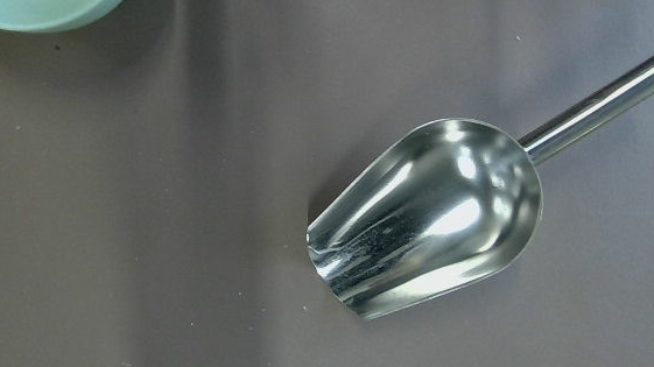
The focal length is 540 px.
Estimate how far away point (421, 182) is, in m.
0.33
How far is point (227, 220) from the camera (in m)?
0.36
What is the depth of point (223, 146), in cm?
35.5
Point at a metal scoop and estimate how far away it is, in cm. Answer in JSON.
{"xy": [441, 212], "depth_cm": 33.1}
